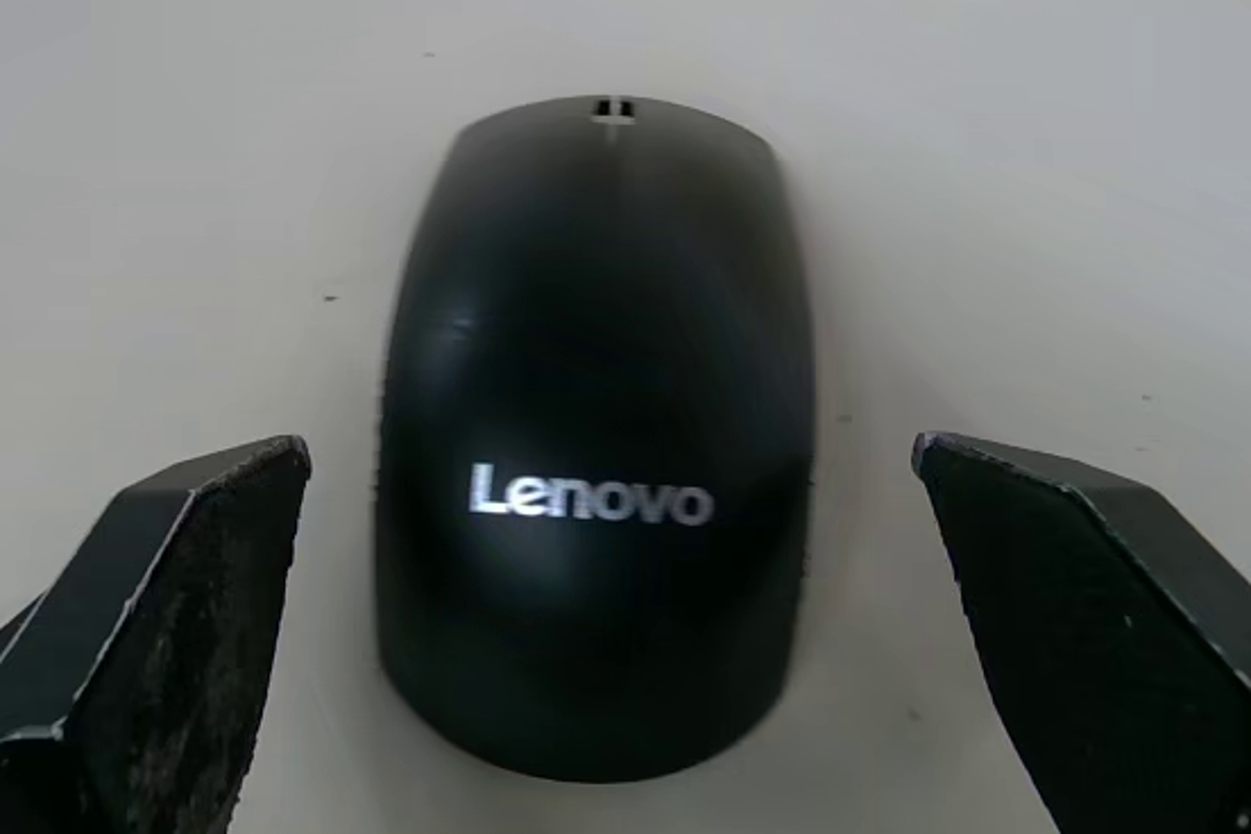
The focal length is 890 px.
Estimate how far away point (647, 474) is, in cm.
9.7
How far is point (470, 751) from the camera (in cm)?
10.1
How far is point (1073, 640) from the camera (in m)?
0.071
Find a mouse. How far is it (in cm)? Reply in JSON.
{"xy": [594, 465], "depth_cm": 9.8}
